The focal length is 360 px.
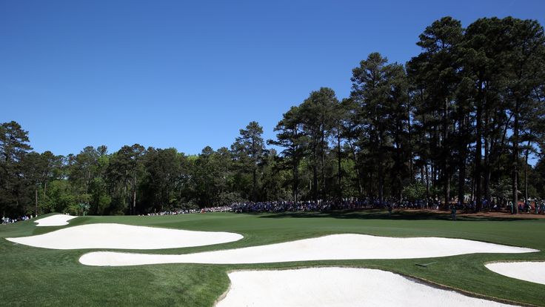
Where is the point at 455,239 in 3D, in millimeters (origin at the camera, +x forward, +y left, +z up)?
(17797, -9052, -4242)

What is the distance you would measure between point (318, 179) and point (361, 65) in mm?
29396

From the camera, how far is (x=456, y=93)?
1299 inches

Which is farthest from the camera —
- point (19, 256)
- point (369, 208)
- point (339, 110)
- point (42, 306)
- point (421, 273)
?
point (339, 110)

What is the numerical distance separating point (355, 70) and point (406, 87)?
21.1 feet

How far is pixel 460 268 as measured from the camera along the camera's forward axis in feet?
40.3

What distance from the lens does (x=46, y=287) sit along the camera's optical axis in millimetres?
7848

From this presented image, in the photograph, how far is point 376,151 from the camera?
1773 inches

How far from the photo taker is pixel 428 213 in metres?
34.1

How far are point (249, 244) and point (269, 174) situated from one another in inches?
2397

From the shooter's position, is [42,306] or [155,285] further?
[155,285]

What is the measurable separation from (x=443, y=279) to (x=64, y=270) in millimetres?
11261

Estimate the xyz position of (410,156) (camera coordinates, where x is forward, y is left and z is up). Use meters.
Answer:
(45.69, -17.58, -0.42)

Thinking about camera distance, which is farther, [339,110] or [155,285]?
[339,110]

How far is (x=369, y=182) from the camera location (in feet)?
221

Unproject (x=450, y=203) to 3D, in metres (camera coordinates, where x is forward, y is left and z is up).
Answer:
(38.94, -19.32, -5.42)

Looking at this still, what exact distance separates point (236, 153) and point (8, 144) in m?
43.9

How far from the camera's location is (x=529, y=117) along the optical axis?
31422 millimetres

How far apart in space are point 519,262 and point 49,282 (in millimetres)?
15077

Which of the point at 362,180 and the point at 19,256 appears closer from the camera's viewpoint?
the point at 19,256

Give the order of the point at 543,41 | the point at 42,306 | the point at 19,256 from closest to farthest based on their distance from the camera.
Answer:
the point at 42,306 < the point at 19,256 < the point at 543,41

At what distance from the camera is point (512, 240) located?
17.2 metres

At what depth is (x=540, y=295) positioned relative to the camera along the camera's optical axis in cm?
909
